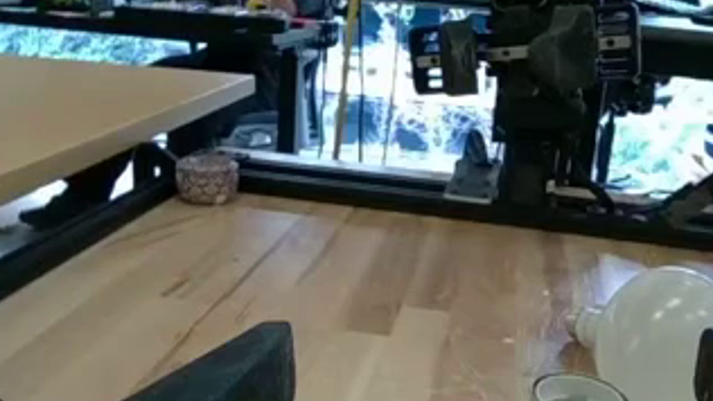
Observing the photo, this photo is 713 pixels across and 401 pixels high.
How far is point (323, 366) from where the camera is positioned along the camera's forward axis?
0.50m

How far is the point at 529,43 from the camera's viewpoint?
62.2cm

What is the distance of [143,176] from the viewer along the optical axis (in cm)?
81.0

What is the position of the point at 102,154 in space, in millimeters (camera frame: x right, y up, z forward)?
(-242, 44, 725)

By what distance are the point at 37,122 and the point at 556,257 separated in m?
0.54

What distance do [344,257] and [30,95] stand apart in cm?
45.6

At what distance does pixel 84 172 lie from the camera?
0.75m

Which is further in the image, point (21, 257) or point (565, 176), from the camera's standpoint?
point (565, 176)

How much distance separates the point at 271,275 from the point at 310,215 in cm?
17.2

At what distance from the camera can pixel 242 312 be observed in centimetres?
55.9

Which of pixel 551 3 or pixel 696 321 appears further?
pixel 551 3

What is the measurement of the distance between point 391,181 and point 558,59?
321mm

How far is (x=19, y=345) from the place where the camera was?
0.49m

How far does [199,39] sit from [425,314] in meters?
1.76

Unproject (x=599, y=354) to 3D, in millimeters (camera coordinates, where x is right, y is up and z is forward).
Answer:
(158, -101, 462)

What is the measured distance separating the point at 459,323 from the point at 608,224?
30.1 centimetres

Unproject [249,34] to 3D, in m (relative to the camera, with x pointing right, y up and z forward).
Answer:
(-0.299, 0.468, 2.120)

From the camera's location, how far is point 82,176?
754 millimetres

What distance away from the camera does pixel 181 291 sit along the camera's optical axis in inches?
23.14

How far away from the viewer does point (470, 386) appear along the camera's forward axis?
47.9 centimetres

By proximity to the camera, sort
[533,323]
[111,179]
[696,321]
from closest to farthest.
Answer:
[696,321] → [533,323] → [111,179]

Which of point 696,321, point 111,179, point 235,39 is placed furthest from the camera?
point 235,39
